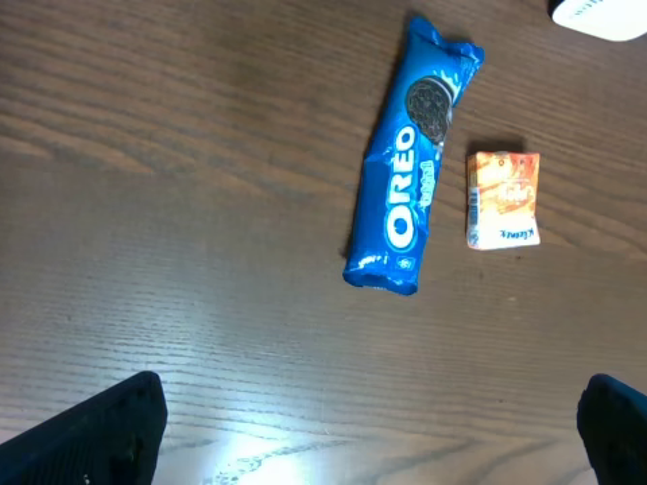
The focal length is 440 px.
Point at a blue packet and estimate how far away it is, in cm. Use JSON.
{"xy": [440, 66], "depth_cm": 31.0}
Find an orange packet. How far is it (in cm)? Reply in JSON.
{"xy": [503, 170], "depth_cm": 33.1}
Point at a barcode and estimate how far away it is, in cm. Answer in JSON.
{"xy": [472, 190], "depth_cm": 33.8}
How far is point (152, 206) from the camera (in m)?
0.293
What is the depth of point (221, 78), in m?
0.298
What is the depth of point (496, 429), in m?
0.385
